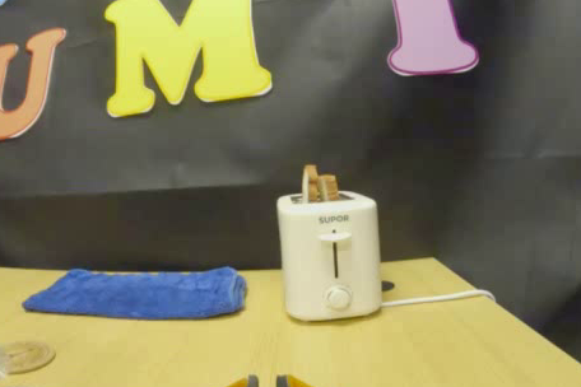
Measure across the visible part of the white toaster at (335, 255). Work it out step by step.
Actual size ≈ 12.1 cm
Endpoints: (281, 259), (378, 252)
Apparent size = √((378 - 281)² + (259 - 252)²) = 97 px
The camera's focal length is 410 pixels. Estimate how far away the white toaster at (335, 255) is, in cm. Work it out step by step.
Depth = focal length · actual size / apparent size = 410 · 12.1 / 97 = 51.1 cm
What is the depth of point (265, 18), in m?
0.707
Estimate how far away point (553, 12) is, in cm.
53.1
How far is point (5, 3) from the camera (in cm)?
86.3
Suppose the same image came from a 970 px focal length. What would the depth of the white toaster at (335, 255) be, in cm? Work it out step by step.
Depth = focal length · actual size / apparent size = 970 · 12.1 / 97 = 121.0 cm
